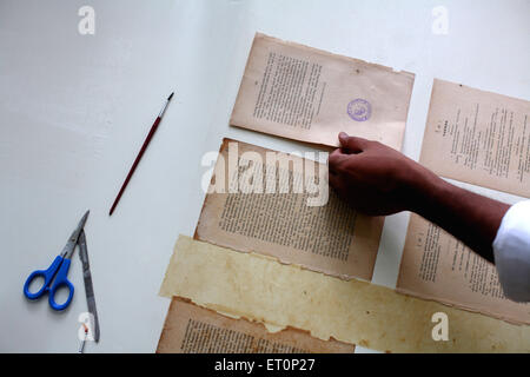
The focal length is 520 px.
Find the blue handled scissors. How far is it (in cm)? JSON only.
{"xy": [57, 272], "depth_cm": 62.4}
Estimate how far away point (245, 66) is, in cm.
68.1
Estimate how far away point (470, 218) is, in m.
0.569
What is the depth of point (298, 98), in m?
0.674
